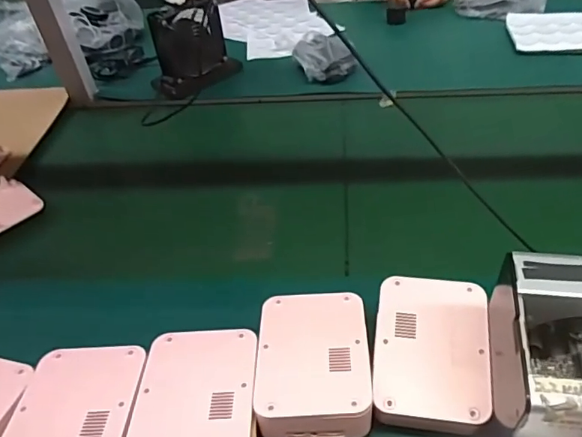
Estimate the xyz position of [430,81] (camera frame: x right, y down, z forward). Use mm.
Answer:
(250, -245, 863)

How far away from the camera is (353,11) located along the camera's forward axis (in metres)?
1.116

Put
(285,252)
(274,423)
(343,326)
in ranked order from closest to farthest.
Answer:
(274,423) < (343,326) < (285,252)

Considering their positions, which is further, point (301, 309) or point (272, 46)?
point (272, 46)

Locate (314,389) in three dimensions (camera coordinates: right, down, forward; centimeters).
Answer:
(2.0, 14.2, 40.8)

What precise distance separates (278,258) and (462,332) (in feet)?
0.822

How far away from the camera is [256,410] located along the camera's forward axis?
40.1cm

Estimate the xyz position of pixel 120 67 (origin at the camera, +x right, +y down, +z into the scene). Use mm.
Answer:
(-319, -284, 948)

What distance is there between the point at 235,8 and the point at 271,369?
971 mm

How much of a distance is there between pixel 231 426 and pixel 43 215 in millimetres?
442

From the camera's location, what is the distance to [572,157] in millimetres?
770

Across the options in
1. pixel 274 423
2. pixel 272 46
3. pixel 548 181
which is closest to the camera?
pixel 274 423

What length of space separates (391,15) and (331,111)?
356 mm

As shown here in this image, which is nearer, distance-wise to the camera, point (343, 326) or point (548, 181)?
point (343, 326)

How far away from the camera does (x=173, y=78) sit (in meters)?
0.876

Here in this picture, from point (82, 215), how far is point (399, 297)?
18.14 inches

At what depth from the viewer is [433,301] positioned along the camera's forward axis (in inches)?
17.65

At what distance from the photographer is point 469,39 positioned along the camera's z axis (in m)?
0.941

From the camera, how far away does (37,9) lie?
78.1 cm

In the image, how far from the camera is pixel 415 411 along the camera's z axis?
399 millimetres

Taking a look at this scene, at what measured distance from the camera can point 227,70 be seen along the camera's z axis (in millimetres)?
929

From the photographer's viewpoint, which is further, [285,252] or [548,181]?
[548,181]

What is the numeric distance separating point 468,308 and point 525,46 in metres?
0.657
